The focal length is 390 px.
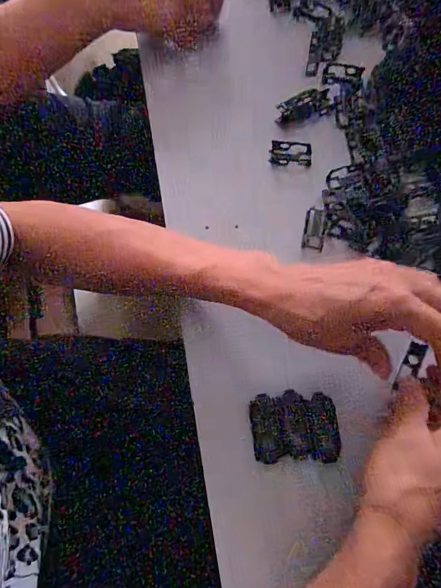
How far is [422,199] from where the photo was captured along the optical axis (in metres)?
0.358

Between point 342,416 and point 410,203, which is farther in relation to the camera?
point 410,203

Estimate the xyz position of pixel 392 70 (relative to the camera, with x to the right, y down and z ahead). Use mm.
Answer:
(177, -230, 397)

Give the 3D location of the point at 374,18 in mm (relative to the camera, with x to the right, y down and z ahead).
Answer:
(164, -293, 412)

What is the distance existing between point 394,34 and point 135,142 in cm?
33.9

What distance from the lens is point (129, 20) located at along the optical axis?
1.280 feet

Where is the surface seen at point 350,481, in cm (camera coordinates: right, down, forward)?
(10.0, 14.4, 29.6)

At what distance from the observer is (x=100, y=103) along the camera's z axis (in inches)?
19.73

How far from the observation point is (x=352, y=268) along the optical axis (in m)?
0.257

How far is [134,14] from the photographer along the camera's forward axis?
383 millimetres

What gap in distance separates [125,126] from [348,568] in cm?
54.1

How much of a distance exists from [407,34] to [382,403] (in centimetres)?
36.9

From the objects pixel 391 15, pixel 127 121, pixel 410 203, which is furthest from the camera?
pixel 127 121

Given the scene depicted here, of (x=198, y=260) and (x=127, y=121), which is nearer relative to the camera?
(x=198, y=260)

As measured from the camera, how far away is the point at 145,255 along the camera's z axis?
28.7cm

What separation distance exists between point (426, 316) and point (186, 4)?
36.3cm

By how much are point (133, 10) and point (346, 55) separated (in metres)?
0.228

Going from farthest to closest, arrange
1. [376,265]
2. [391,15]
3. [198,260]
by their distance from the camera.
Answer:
[391,15]
[198,260]
[376,265]

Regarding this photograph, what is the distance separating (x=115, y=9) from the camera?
38.0 centimetres

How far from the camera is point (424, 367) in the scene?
0.962 ft

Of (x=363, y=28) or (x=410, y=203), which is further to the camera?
(x=363, y=28)

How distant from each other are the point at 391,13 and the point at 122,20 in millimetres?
277

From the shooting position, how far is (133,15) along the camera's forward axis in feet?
1.263
